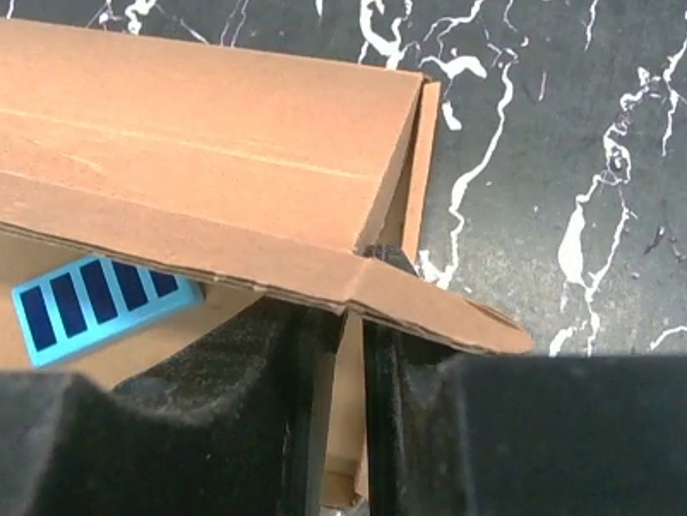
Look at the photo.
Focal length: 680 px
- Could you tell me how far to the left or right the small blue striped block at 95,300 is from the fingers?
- Left 8.7 cm
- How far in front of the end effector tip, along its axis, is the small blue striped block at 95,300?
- Around 3.1 cm
